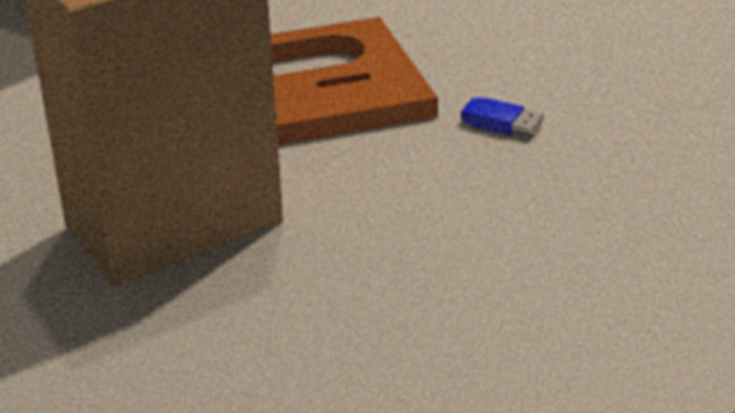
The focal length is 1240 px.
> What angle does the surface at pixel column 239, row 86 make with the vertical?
0 degrees.
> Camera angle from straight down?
55 degrees.
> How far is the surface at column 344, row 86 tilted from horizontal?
6 degrees.
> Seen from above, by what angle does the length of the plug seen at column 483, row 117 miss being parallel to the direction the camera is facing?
62 degrees.
